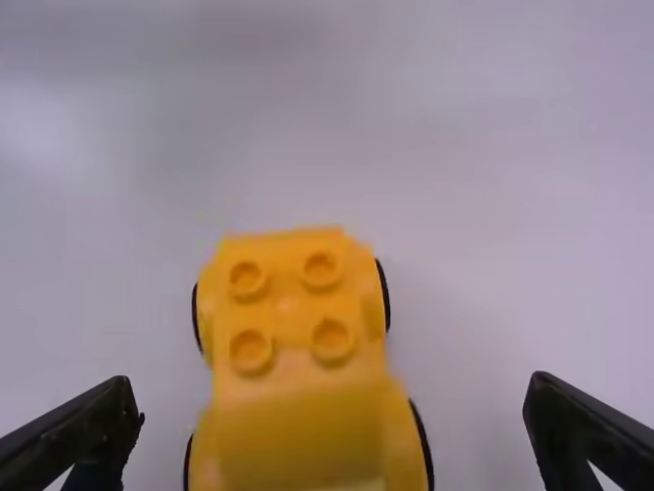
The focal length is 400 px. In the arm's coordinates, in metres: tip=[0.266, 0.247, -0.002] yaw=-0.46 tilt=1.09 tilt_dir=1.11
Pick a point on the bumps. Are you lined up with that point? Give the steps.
Bumps: pixel (250, 351)
Spot straight below the gripper: (331, 397)
Offset right in the image ≈ -0.017 m
Offset up in the image ≈ 0.004 m
Image right, in the arm's axes = (cos(yaw), sin(yaw)) = (cos(-0.46), sin(-0.46)) = (0.896, -0.444)
Image up, in the arm's axes = (-sin(yaw), cos(yaw)) = (0.444, 0.896)
Move = offset right × image right + offset up × image up = -0.017 × (0.896, -0.444) + 0.004 × (0.444, 0.896) = (-0.013, 0.011) m
Target = tip + move = (0.266, 0.247) + (-0.013, 0.011) = (0.253, 0.258) m
Length of the move = √((-0.013)² + 0.011²) = 0.017 m
Lined up (within 0.02 m)? 0.017 < 0.02, so yes
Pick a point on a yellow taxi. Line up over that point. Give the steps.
Yellow taxi: pixel (297, 318)
Spot straight below the gripper: (331, 397)
Offset right in the image ≈ -0.006 m
Offset up in the image ≈ 0.010 m
Image right, in the arm's axes = (cos(yaw), sin(yaw)) = (cos(-0.46), sin(-0.46)) = (0.896, -0.444)
Image up, in the arm's axes = (-sin(yaw), cos(yaw)) = (0.444, 0.896)
Move = offset right × image right + offset up × image up = -0.006 × (0.896, -0.444) + 0.010 × (0.444, 0.896) = (-0.001, 0.012) m
Target = tip + move = (0.266, 0.247) + (-0.001, 0.012) = (0.265, 0.259) m
Length of the move = √((-0.001)² + 0.012²) = 0.012 m
Lined up before moving (within 0.02 m)? 0.012 < 0.02, so yes
